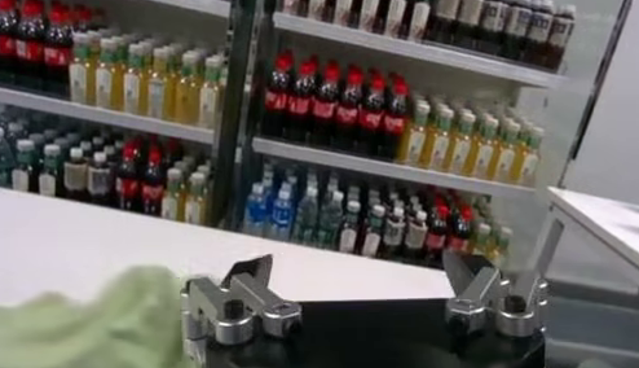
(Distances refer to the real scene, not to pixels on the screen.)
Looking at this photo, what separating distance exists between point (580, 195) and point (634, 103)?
1.008m

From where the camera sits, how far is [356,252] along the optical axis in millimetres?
1369

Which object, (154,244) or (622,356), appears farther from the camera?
(622,356)

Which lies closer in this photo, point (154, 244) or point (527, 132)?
point (154, 244)

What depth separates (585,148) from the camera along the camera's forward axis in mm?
1819

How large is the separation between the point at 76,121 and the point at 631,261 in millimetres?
1649

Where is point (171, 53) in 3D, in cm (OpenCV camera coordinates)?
(-42.6, -37.7, 123.9)

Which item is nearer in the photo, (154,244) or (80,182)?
(154,244)

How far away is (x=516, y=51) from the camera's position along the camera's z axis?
1.207 meters

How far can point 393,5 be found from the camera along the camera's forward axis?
1.166 m

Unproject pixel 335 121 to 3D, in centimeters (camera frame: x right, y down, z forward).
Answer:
(5.0, -18.9, 126.6)

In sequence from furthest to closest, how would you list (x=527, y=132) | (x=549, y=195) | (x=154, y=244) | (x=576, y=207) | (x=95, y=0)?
(x=95, y=0) > (x=527, y=132) > (x=549, y=195) > (x=576, y=207) > (x=154, y=244)

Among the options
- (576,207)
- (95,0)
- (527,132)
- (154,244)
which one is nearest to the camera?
(154,244)

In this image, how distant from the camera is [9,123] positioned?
1.348 m

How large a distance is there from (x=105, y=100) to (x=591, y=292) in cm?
235.7

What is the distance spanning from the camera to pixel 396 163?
1.266 meters

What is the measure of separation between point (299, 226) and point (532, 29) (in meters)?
0.913

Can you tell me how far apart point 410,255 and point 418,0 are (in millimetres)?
775

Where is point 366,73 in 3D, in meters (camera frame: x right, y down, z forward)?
(0.159, -0.369, 1.391)

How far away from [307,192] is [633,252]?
2.774ft

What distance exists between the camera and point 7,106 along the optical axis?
146.0 cm

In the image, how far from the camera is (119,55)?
4.030ft

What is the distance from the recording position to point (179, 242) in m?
0.527
